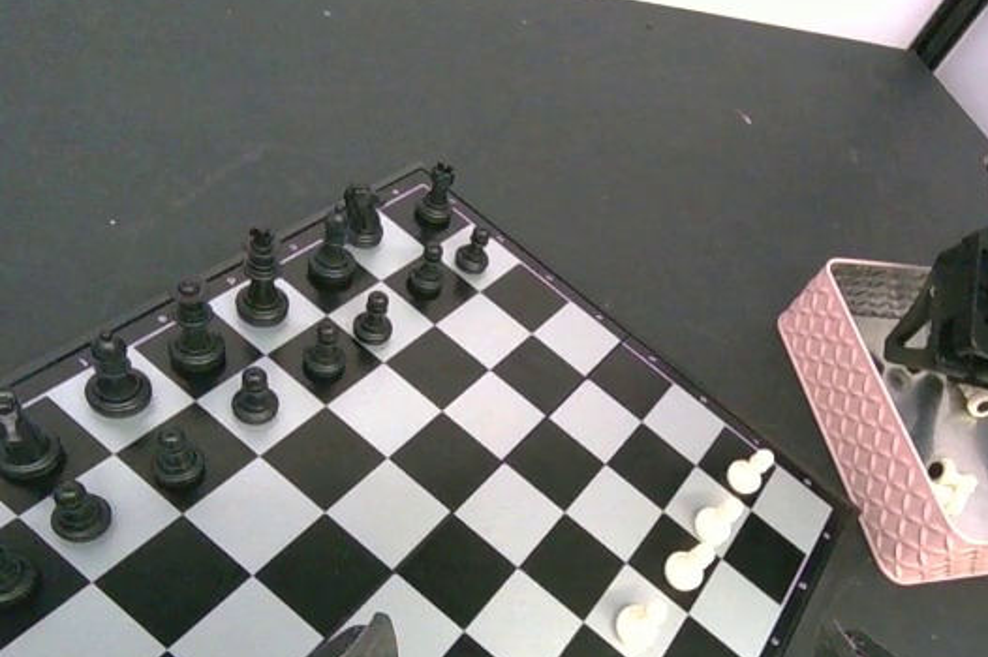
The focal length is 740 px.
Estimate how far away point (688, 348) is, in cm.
39.4
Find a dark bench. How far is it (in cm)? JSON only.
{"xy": [564, 109], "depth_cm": 47.2}
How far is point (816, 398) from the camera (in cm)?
40.1
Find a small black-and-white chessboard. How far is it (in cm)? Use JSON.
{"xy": [508, 513], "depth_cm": 28.5}
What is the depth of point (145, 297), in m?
0.295
